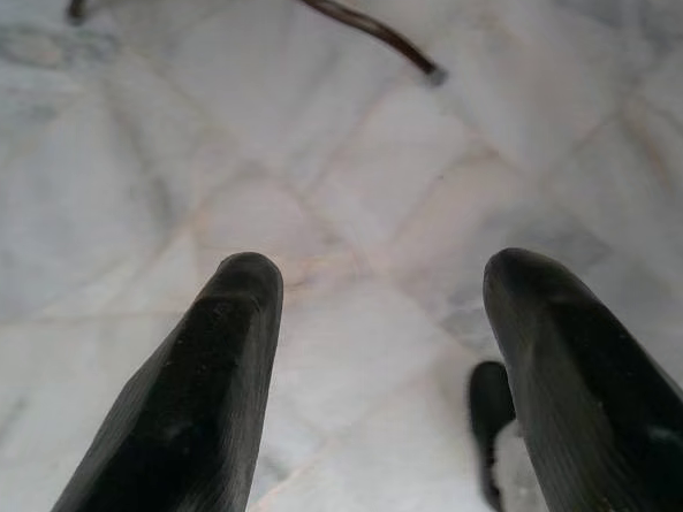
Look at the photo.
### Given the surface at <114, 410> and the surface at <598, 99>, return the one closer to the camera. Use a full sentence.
In the comparison between the surface at <114, 410> and the surface at <598, 99>, the closer to the camera is the surface at <114, 410>.

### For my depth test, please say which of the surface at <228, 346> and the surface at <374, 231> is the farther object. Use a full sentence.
Out of the surface at <228, 346> and the surface at <374, 231>, the one further from the camera is the surface at <374, 231>.

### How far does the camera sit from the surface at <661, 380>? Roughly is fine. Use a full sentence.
Measured from the camera, the surface at <661, 380> is 2 inches away.

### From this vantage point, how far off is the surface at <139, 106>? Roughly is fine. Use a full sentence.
From the look of it, the surface at <139, 106> is 32 inches from the camera.

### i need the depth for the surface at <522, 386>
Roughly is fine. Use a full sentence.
Relative to the camera, the surface at <522, 386> sits at a depth of 3 inches.

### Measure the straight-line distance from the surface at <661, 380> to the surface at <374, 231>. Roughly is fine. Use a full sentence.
As the crow flies, the surface at <661, 380> to the surface at <374, 231> is 25 inches.

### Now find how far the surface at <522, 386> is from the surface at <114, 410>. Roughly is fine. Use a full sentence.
The distance from the surface at <114, 410> to the surface at <522, 386> is 3 inches.

